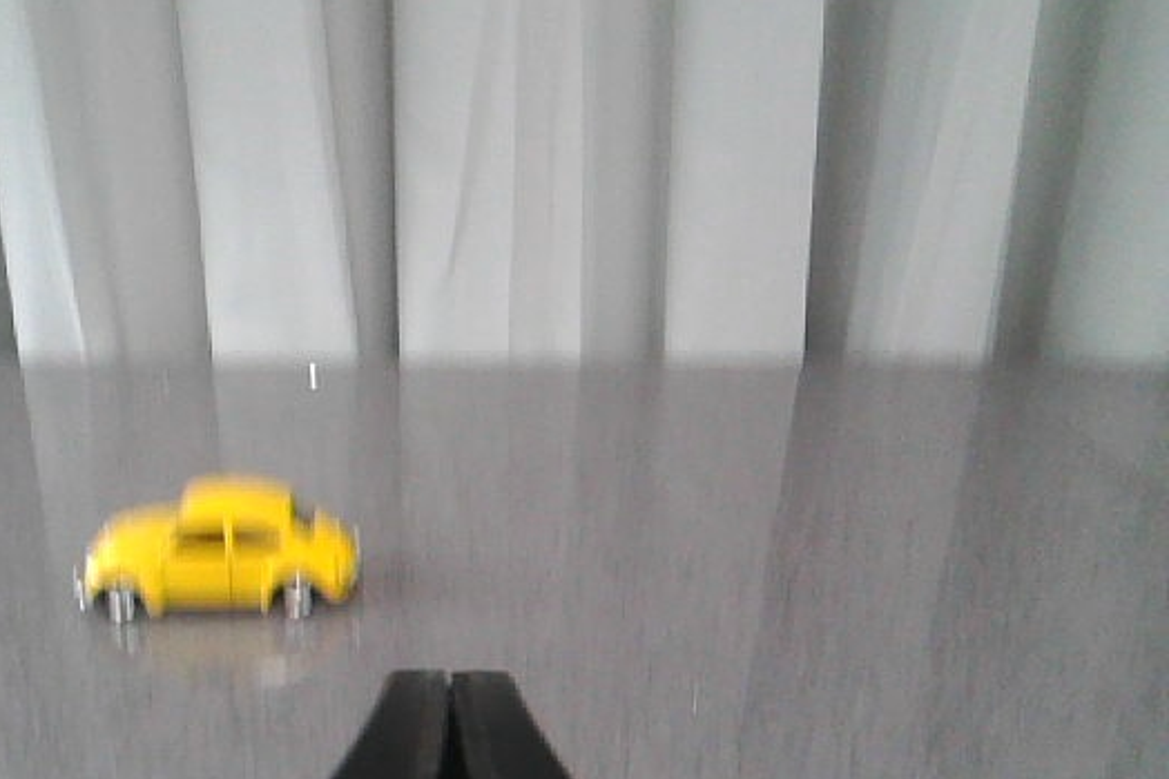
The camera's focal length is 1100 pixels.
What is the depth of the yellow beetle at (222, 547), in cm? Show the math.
Real size ~ 10.6 cm
Edges: (88, 553), (358, 542)
Size in the image = sqrt((358 - 88)**2 + (553 - 542)**2) = 270 px
Distance from the camera = focal length * real size / size in the image = 1100 * 10.6 / 270 = 43.2 cm
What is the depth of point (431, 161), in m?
0.708
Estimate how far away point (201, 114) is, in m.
0.704
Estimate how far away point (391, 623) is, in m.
0.425
